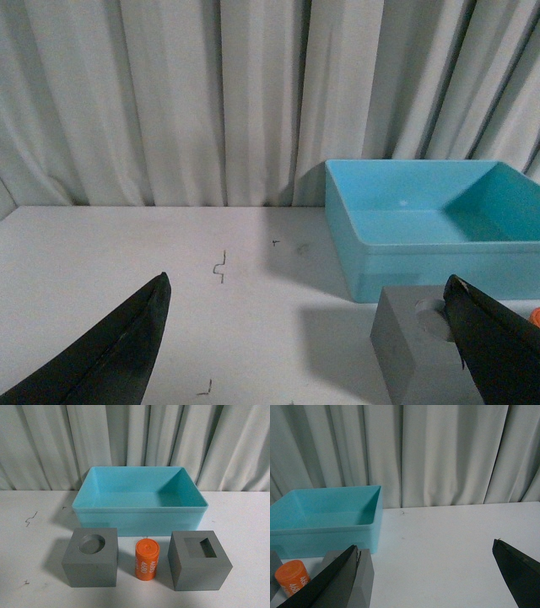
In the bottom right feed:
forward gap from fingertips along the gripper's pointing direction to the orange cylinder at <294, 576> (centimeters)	12.5
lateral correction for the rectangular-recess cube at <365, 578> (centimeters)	left by 8.1
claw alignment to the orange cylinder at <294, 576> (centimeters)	left by 21.2, down by 18.9
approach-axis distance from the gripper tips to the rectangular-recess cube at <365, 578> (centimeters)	12.2
